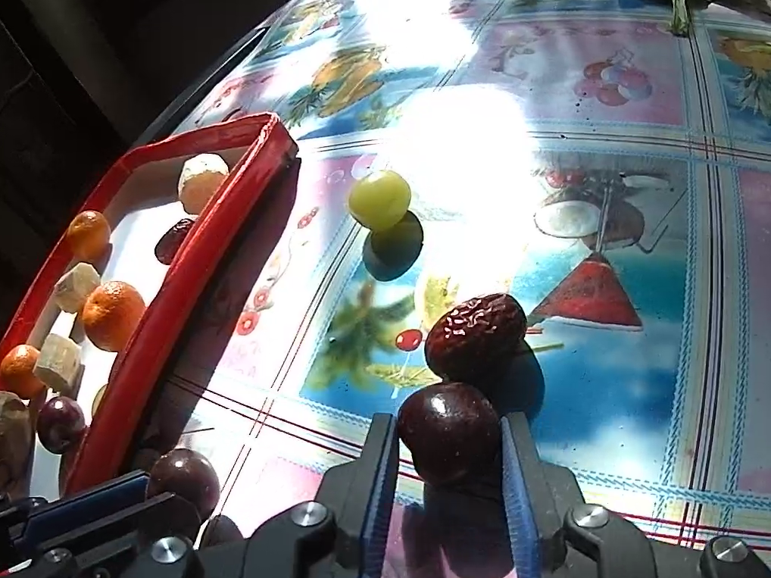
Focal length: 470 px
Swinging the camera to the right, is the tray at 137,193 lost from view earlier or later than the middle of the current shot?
earlier
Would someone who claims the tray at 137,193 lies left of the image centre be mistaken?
no
